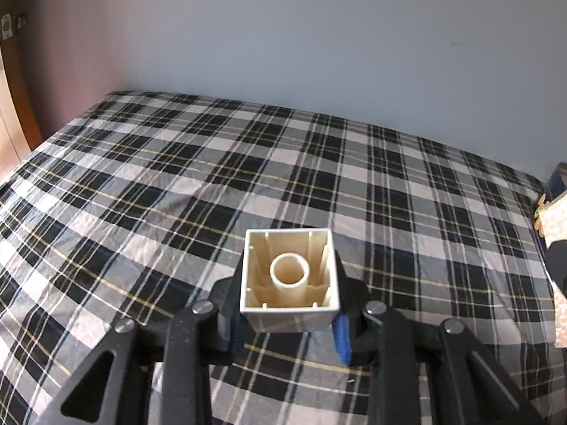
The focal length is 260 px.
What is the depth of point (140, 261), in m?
0.153
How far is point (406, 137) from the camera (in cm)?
31.5
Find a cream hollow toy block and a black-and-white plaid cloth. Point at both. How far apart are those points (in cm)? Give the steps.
Cream hollow toy block: at (288, 267), depth ≈ 9.1 cm
Black-and-white plaid cloth: at (133, 209), depth ≈ 18.5 cm
Difference across the image ≈ 12.6 cm
Depth difference = 18.5 - 9.1 = 9.4 cm
Total distance = √(difference across the image² + depth difference²) = √(12.6² + 9.4²) = 15.7 cm
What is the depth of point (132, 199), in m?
0.194
